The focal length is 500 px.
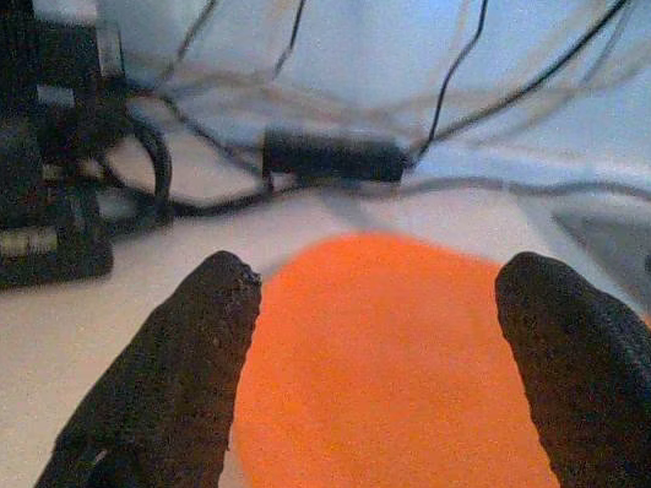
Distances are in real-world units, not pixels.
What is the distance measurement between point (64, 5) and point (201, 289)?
427 mm

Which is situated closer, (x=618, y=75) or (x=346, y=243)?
(x=346, y=243)

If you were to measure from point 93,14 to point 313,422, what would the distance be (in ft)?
1.33

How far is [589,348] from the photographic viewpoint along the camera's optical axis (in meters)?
0.07

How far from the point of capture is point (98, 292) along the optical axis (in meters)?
0.26

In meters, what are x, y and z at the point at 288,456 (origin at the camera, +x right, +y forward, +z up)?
(-0.012, 0.163, -0.070)

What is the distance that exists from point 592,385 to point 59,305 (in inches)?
9.67

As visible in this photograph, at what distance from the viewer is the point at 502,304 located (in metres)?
0.10

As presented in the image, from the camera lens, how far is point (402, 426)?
0.626 ft

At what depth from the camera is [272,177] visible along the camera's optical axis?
0.46 metres

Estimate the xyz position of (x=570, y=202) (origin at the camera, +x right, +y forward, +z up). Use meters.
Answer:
(0.255, 0.508, 0.042)

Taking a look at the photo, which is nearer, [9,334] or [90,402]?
[90,402]

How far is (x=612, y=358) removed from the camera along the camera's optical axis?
6.6cm

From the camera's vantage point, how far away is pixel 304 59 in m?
0.49

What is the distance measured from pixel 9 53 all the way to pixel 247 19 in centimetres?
20.3

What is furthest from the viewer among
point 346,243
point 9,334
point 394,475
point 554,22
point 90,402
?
point 554,22

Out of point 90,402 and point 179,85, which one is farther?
point 179,85

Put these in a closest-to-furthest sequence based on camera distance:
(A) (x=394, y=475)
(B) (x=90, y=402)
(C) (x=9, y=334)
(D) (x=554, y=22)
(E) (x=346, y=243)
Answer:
(B) (x=90, y=402)
(A) (x=394, y=475)
(C) (x=9, y=334)
(E) (x=346, y=243)
(D) (x=554, y=22)

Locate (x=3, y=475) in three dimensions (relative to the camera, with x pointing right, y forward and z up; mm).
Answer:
(-104, 160, -74)

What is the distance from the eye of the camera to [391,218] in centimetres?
41.3

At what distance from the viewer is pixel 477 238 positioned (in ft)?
1.32

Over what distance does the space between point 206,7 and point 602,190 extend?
0.45m

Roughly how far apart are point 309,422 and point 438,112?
0.38 meters
